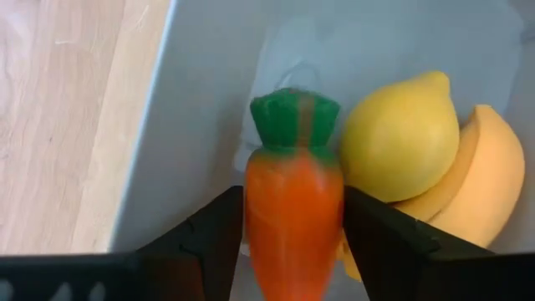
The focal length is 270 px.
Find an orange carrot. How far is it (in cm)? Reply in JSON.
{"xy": [292, 221], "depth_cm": 8.6}
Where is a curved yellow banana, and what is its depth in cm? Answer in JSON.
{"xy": [480, 181], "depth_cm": 10.3}
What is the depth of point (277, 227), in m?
0.087
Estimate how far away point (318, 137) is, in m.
0.093
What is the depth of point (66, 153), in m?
0.147
